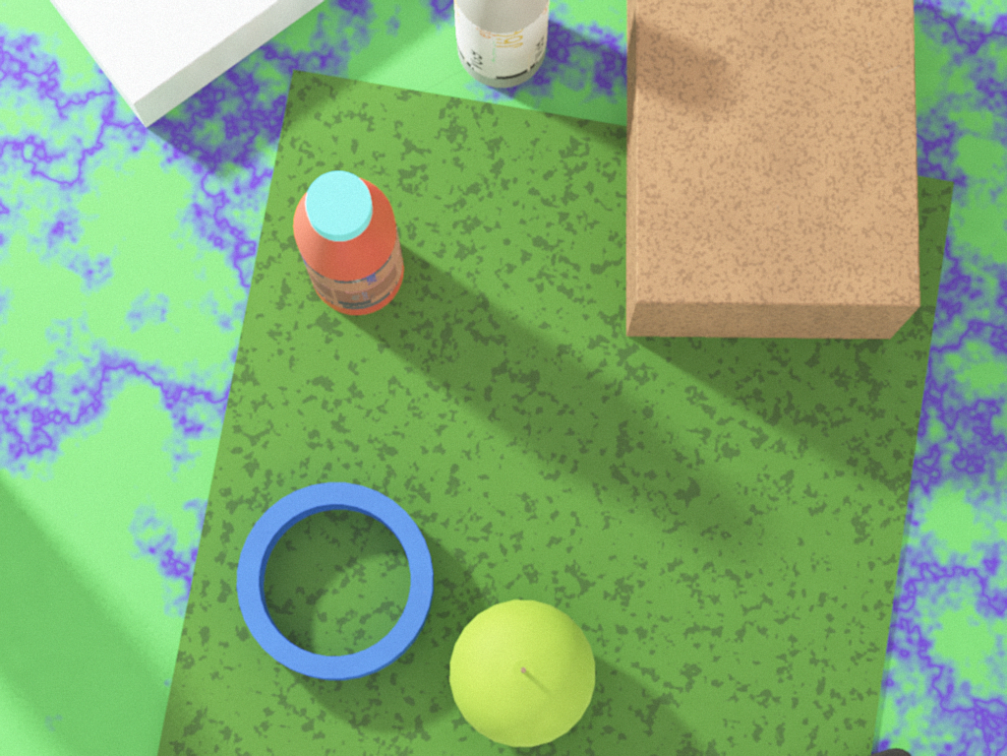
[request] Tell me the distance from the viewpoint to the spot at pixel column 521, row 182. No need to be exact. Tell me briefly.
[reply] 46 inches.
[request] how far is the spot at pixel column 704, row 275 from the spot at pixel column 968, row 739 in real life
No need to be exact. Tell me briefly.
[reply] The distance is about 11 inches.
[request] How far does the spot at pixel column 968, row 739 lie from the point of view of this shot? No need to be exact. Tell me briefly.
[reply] 45 inches, roughly.
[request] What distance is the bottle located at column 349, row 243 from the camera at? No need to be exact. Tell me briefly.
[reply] 41 inches from the camera.
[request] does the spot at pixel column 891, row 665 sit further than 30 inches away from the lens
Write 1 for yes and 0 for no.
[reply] 1
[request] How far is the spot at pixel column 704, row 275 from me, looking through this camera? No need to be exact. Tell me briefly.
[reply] It's 43 inches away.
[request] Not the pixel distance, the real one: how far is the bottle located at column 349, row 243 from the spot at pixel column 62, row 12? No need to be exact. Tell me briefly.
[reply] About 9 inches.
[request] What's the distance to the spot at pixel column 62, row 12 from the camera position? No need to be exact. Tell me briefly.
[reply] It's about 46 inches away.
